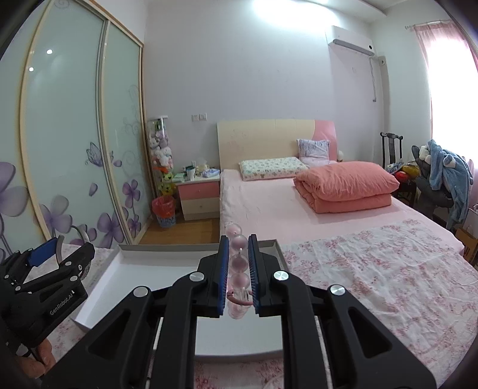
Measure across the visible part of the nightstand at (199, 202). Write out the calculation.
Real size ≈ 46.3 cm
Endpoints: (197, 176), (201, 218)
Apparent size = √((201 - 197)² + (218 - 176)²) = 42 px
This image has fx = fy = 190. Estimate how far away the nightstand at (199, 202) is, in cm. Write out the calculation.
Depth = focal length · real size / apparent size = 190 · 46.3 / 42 = 209.5 cm
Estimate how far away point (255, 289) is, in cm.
6.9
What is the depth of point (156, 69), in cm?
170.5
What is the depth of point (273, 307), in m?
0.060
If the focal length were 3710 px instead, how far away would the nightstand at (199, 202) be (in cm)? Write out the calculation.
Depth = focal length · real size / apparent size = 3710 · 46.3 / 42 = 4089.8 cm
